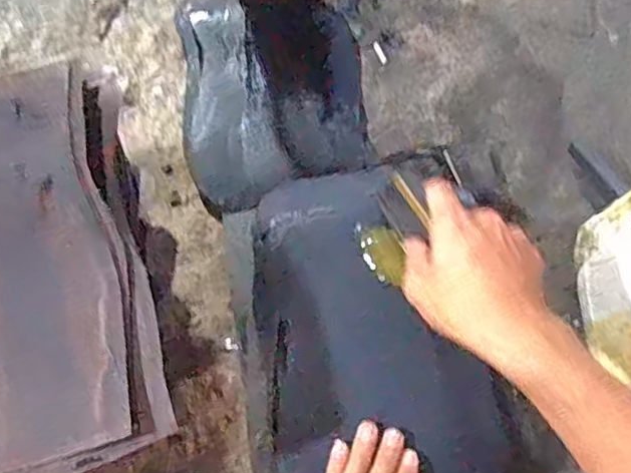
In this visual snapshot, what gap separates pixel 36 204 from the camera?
1.390 ft

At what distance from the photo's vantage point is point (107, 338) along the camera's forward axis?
0.39 meters

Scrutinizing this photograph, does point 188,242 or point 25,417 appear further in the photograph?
point 188,242

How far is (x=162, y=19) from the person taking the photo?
0.71 meters

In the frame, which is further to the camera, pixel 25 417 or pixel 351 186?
pixel 351 186

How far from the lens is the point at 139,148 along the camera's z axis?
0.67m

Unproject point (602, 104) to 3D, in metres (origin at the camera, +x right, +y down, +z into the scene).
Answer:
(0.303, -0.139, 0.697)

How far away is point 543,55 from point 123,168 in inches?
18.75

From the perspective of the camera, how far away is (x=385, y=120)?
2.255 ft

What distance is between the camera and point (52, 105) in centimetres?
44.3

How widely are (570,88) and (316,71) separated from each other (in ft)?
0.89

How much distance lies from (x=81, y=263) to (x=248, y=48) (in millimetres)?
366

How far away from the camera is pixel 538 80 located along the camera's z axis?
69.8 cm

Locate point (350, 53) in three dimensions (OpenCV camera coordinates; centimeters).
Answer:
(3.8, -19.8, 71.2)

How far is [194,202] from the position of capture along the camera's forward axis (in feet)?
2.12

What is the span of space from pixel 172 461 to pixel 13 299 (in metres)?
0.23

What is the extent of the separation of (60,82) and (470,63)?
0.44 meters

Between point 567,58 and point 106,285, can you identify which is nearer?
point 106,285

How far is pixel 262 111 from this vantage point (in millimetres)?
667

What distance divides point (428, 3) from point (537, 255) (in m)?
0.40

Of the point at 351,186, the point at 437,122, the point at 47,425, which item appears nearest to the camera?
the point at 47,425

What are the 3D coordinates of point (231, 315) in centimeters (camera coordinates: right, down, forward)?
(-7.9, 7.3, 59.9)

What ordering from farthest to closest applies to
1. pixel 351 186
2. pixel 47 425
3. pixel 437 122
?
pixel 437 122 > pixel 351 186 > pixel 47 425
